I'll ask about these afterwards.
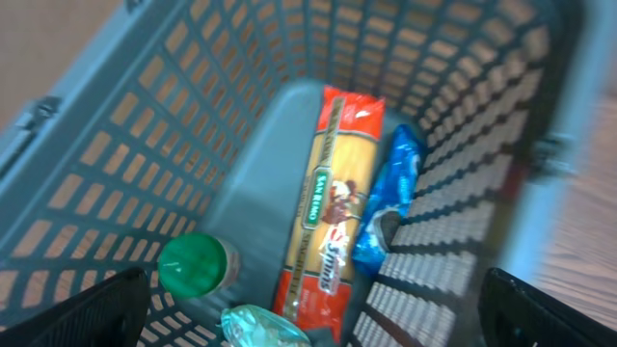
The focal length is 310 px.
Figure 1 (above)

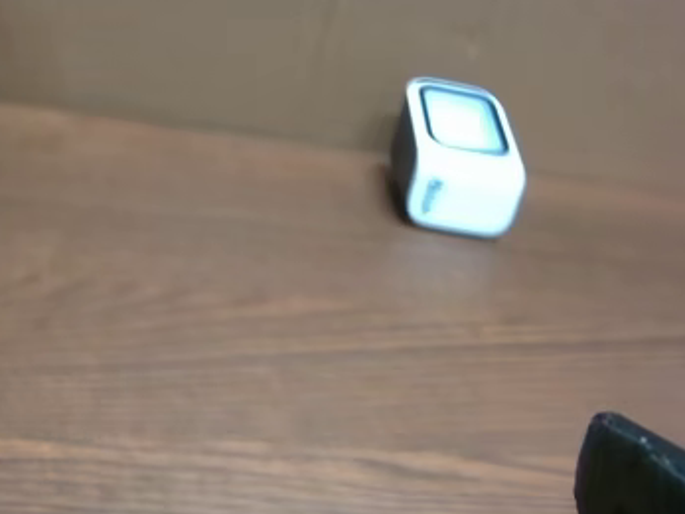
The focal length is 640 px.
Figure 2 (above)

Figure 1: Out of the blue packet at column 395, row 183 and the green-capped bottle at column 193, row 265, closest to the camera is the green-capped bottle.
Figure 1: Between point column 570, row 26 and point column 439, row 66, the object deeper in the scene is point column 439, row 66.
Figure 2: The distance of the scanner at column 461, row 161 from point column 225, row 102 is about 0.231 m.
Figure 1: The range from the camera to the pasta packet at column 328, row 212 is 0.377 m.
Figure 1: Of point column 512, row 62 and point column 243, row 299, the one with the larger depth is point column 243, row 299.
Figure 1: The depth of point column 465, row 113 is 0.329 m.
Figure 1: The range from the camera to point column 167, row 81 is 0.264 m.
